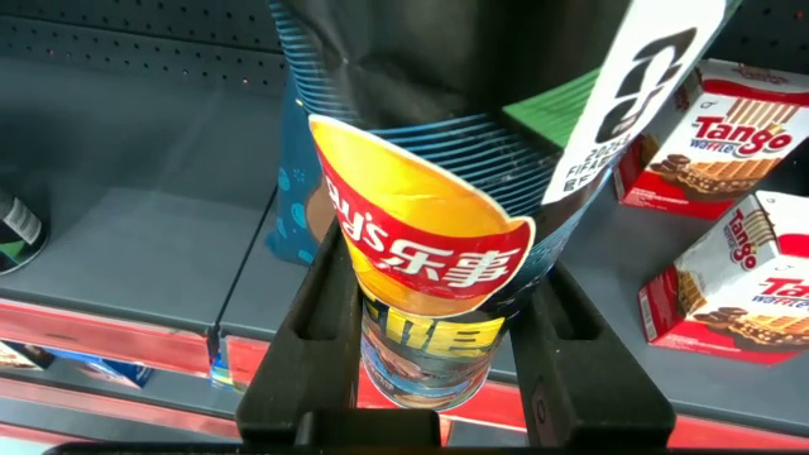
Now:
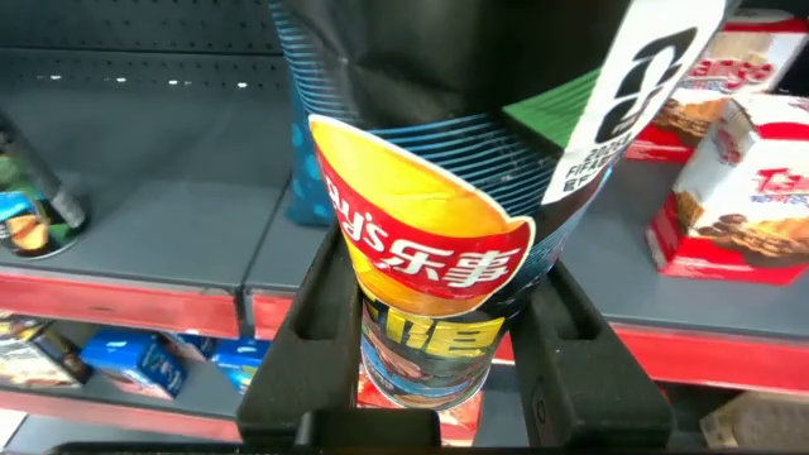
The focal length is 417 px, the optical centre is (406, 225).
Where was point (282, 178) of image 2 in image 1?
[265, 198]
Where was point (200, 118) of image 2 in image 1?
[176, 116]
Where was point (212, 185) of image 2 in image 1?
[187, 201]
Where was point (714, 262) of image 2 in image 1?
[704, 341]
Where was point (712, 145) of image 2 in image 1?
[723, 236]
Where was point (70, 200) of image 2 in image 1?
[26, 213]
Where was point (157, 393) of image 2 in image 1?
[124, 382]
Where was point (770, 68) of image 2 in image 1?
[789, 139]
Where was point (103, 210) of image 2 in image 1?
[62, 223]
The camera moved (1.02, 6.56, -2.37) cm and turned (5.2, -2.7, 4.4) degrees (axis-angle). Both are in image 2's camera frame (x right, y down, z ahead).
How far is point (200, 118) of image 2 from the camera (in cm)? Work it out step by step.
Same point in image 1: (176, 116)
Lens distortion: small
Corrected for the turn = (176, 116) rotated by (-5.2, 2.7, -4.4) degrees = (199, 174)
Parallax in y = 174 - 118 = 56 px
Pixels from centre = 174 - 225 = -51 px
Depth = (focal length × move down - pixels from centre × move ahead) / parallax = (417 × 6.56 - (-51) × (-2.37)) / 56 = (2735.52 - 120.87) / 56 = 2614.65 / 56 = 46.7 cm
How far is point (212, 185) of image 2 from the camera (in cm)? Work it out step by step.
Same point in image 1: (187, 201)
Lens distortion: small
Corrected for the turn = (187, 201) rotated by (-5.2, 2.7, -4.4) degrees = (212, 255)
Parallax in y = 255 - 185 = 70 px
Pixels from centre = 255 - 225 = 30 px
Depth = (focal length × move down - pixels from centre × move ahead) / parallax = (417 × 6.56 - 30 × (-2.37)) / 70 = (2735.52 - (-71.1)) / 70 = 2806.62 / 70 = 40.1 cm
